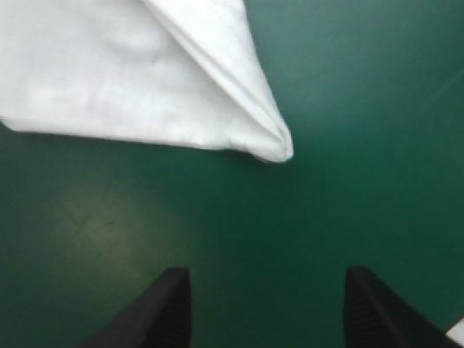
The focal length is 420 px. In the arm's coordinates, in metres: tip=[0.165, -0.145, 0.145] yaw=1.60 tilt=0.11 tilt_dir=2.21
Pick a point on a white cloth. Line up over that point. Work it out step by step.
White cloth: at (141, 71)
Where the gripper would land: (254, 208)
Offset right in the picture ≈ -0.042 m
Offset up in the picture ≈ 0.060 m
Picture right, in the arm's axes = (cos(yaw), sin(yaw)) = (cos(1.60), sin(1.60)) = (-0.029, 1.000)
Picture up, in the arm's axes = (-sin(yaw), cos(yaw)) = (-1.000, -0.029)
Move = offset right * picture right + offset up * picture up = -0.042 * (-0.029, 1.000) + 0.060 * (-1.000, -0.029) = (-0.059, -0.044) m
New position = tip + move = (0.165, -0.145) + (-0.059, -0.044) = (0.106, -0.189) m
Length of the move = sqrt((-0.059)^2 + (-0.044)^2) = 0.074 m
Already lined up (within 0.02 m)? 0.074 >= 0.02, so no
